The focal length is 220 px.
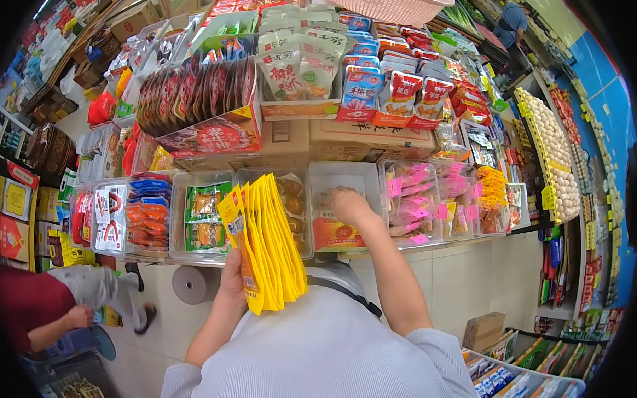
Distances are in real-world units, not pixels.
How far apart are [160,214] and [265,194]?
0.289 meters

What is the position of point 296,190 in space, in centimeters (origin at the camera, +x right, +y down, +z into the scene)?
(-4.8, -1.8, 48.7)

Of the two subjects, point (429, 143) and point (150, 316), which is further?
point (150, 316)

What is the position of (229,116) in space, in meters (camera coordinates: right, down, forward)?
(-0.119, -0.111, 0.260)

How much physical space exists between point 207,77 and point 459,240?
2.252 feet

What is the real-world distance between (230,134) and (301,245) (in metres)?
0.290

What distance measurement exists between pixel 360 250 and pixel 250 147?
33.6 centimetres

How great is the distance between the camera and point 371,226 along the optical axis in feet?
1.289

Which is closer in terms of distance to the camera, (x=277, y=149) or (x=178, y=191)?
(x=277, y=149)

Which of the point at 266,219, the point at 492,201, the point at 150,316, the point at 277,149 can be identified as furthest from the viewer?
the point at 150,316

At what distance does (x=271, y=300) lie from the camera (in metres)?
0.256

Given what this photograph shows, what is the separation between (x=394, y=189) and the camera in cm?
44.4

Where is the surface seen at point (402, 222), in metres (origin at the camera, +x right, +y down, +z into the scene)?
(0.183, 0.052, 0.449)

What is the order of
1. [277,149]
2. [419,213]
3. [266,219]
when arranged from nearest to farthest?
[266,219], [277,149], [419,213]

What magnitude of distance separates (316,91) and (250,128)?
127 mm

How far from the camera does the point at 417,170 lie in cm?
46.8

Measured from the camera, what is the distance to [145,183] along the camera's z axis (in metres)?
0.379

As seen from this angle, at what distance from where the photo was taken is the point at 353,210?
1.358 ft

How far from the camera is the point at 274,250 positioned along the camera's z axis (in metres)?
0.282

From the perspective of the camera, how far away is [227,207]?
328 millimetres

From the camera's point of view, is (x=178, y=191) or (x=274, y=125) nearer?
(x=274, y=125)

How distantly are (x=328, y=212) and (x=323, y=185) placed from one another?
9.4 cm

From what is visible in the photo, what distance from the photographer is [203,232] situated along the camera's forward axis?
0.459 meters
